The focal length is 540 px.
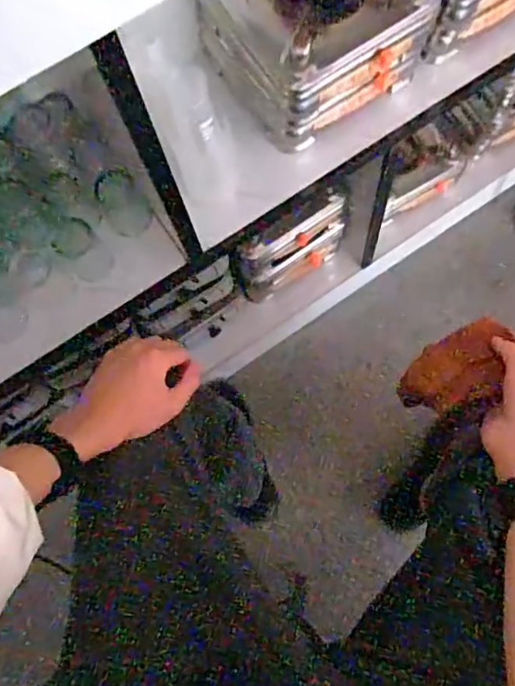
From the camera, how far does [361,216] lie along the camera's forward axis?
104.3 cm

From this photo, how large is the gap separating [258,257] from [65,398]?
1.631 ft

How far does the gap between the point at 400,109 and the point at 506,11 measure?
0.551 ft

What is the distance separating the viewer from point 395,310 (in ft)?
3.81

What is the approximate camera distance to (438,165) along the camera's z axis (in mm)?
1053

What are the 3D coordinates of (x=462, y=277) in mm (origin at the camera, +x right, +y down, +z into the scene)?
(447, -139, 1168)

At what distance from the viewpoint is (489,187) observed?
116.6 cm

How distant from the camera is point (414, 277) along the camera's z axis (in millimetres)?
1164

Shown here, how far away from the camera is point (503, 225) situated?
1.18 m

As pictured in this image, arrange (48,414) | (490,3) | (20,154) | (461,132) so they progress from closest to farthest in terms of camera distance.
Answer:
1. (48,414)
2. (20,154)
3. (490,3)
4. (461,132)

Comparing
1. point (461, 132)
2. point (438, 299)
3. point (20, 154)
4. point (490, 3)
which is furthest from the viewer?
point (438, 299)

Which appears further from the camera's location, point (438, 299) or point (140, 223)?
point (438, 299)

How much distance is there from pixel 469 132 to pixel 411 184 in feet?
0.46

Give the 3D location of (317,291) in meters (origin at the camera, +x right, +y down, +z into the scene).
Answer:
(0.123, -0.102, 1.104)

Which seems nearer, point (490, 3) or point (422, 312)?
point (490, 3)

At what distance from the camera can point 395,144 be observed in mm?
980

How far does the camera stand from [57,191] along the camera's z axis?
0.63 m

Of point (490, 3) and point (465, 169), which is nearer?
point (490, 3)

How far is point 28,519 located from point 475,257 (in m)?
1.06

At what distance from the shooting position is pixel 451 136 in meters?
1.03

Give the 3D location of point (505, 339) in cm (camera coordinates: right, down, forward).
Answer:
(26.5, -0.3, 56.6)

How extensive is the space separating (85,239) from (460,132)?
742 millimetres

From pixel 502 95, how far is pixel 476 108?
0.05 m
